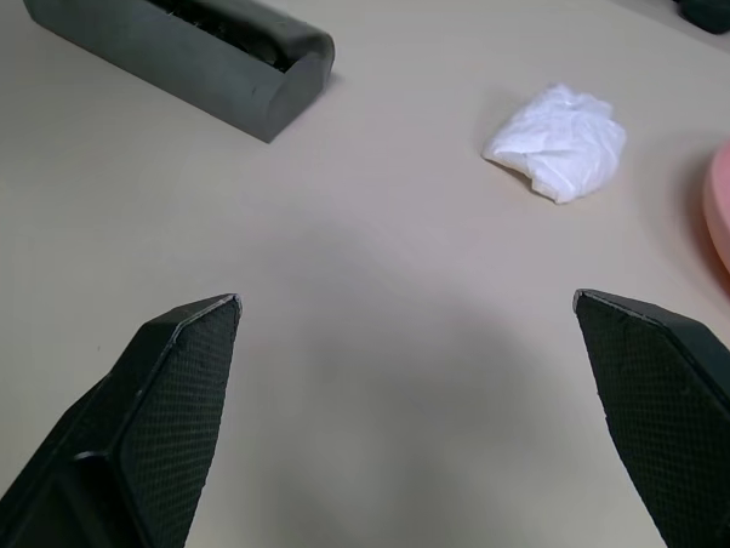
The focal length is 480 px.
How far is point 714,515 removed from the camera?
6.2 cm

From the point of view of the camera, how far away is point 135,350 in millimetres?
69

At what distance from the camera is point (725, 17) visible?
18.38 inches

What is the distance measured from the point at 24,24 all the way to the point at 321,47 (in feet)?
0.55

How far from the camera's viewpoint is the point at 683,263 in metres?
0.24

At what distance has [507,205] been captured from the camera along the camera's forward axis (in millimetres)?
244

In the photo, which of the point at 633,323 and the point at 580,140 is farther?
the point at 580,140

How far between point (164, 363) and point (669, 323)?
3.01 inches

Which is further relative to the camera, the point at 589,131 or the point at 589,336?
the point at 589,131

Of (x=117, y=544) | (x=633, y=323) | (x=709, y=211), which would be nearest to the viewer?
(x=117, y=544)

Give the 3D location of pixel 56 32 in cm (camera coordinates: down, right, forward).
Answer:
(-12.9, -16.5, 24.9)

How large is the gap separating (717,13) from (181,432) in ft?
2.00

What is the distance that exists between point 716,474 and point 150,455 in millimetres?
74

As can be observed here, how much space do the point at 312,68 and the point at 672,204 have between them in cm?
21.5

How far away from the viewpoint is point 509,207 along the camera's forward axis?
0.24 metres

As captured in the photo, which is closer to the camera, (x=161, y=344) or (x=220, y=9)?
(x=161, y=344)

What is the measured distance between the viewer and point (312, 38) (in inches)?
9.81

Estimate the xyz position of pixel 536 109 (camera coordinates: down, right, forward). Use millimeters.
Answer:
(-88, 92, 256)

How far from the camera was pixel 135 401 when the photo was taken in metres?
0.06

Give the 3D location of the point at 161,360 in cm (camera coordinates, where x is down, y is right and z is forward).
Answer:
(1.2, -2.9, 6.7)

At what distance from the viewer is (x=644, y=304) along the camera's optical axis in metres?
0.09

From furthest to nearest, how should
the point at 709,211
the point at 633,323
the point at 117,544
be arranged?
the point at 709,211 → the point at 633,323 → the point at 117,544

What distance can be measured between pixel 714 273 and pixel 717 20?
0.37 m
